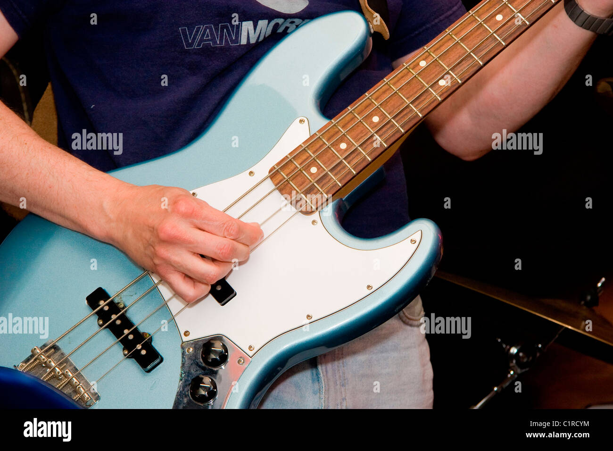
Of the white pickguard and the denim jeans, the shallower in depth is the white pickguard.
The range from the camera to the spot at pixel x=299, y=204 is 65 cm.
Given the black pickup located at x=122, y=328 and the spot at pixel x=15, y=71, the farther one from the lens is the spot at pixel x=15, y=71.
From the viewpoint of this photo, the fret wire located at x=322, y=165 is 66 cm away.
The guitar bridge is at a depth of 62 cm.
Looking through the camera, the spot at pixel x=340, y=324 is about 62 cm away.
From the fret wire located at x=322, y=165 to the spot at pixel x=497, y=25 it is 23 cm.
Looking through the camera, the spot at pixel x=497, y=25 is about 68 cm away.
